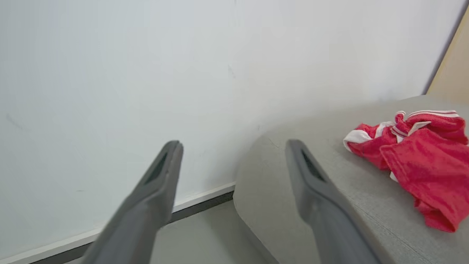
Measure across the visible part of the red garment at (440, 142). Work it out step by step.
Physical size ≈ 14.6 cm
Edge pixels: (400, 184), (463, 118)
Apparent size = √((463 − 400)² + (184 − 118)²) = 91 px
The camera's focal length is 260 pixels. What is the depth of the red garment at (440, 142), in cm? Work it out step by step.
Distance from the camera = focal length × physical size / apparent size = 260 × 14.6 / 91 = 41.7 cm
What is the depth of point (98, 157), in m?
0.52
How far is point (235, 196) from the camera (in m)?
0.66
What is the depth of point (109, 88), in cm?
46.6
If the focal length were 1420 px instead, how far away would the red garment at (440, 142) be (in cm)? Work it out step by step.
Distance from the camera = focal length × physical size / apparent size = 1420 × 14.6 / 91 = 227.8 cm
